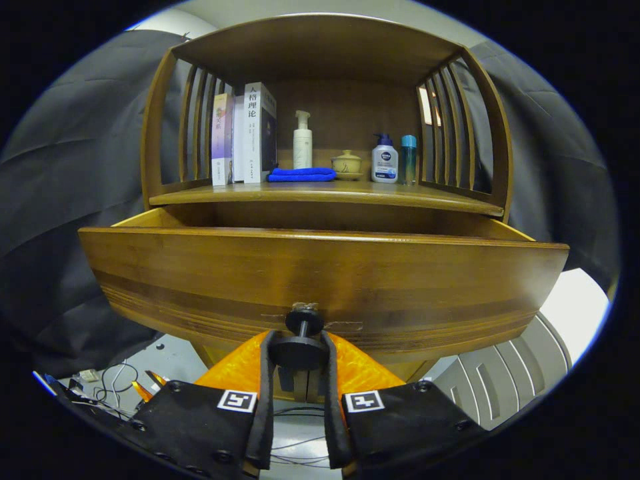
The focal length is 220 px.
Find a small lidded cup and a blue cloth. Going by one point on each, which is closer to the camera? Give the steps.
Small lidded cup: at (347, 164), depth: about 45.3 cm
Blue cloth: at (301, 175), depth: about 40.8 cm
Comparison: 40.8 < 45.3
Closer: blue cloth
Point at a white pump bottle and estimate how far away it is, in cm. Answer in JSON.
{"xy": [302, 140], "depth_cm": 43.2}
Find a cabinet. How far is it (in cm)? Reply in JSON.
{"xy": [325, 193], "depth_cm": 24.5}
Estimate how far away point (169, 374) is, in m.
0.612
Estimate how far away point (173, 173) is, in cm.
78.3
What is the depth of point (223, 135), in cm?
35.3
